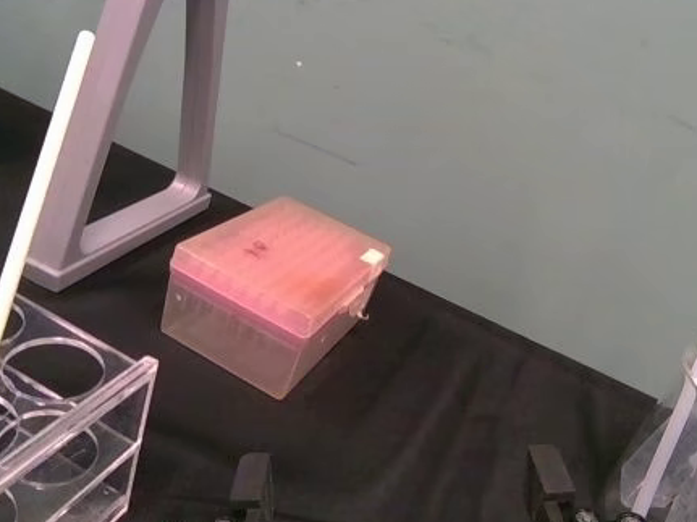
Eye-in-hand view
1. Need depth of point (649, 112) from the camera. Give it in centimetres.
64.4 centimetres
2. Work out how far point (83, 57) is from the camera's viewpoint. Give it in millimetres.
199 millimetres
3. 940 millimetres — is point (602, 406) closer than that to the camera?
yes
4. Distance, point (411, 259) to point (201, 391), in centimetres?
50.0 centimetres
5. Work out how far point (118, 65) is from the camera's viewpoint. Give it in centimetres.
32.0 centimetres
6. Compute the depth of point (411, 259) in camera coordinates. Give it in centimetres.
79.3 centimetres
